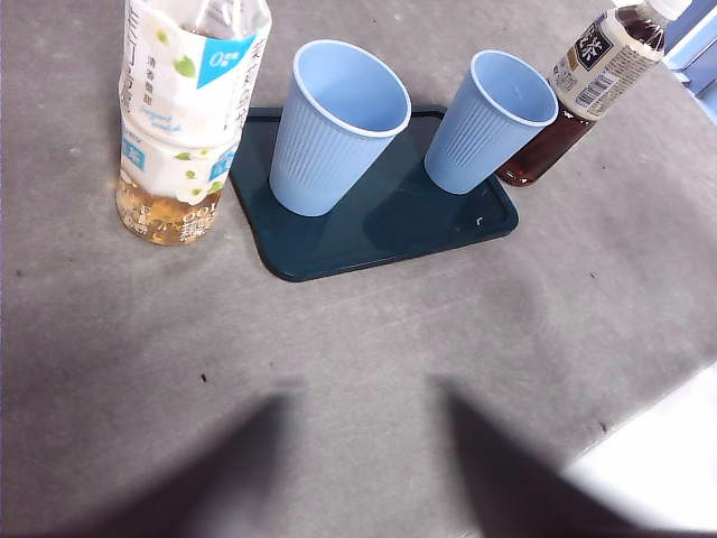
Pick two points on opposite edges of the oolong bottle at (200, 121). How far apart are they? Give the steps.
True size ≈ 6.0 cm
Endpoints: (122, 116), (243, 125)
Apparent size = √((243 - 122)² + (125 - 116)²) = 121 px
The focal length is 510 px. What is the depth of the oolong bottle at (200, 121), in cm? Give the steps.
Distance = focal length × true size / apparent size = 510 × 6.0 / 121 = 25.3 cm
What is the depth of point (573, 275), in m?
0.505
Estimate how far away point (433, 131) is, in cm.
52.1
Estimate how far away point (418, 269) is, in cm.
42.6
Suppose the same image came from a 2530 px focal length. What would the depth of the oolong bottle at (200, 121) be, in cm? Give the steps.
Distance = focal length × true size / apparent size = 2530 × 6.0 / 121 = 125.5 cm
